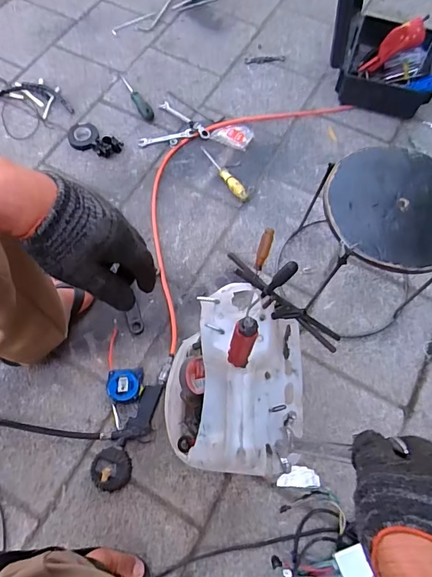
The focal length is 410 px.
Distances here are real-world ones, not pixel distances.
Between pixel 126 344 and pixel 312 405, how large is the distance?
0.388m

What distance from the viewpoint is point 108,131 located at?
1.049m

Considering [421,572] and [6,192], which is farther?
[6,192]

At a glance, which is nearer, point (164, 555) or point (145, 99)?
point (164, 555)

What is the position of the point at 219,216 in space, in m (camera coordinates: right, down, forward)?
(0.007, -0.170, 0.963)

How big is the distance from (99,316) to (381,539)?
69.4cm

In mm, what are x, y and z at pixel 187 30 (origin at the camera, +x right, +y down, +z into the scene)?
(-88, -792, 1241)

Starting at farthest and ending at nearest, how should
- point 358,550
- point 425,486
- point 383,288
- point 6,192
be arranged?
point 383,288, point 358,550, point 6,192, point 425,486

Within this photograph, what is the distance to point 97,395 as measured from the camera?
2.591ft

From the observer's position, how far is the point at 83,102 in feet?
3.566

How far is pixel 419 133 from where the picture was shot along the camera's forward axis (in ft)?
3.504

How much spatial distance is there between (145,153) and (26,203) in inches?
30.00

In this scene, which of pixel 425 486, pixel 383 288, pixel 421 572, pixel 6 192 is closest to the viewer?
pixel 421 572

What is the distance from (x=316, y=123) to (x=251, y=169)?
235 mm

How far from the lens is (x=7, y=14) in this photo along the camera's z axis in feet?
3.966

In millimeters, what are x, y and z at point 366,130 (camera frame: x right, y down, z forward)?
(390, -412, 1071)

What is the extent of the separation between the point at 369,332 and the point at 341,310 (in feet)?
0.234

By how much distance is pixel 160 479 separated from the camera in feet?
2.423

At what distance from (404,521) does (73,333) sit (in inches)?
28.11

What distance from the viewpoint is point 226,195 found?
3.239 feet

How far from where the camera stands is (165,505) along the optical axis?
0.723 m

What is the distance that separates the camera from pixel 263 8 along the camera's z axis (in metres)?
1.267
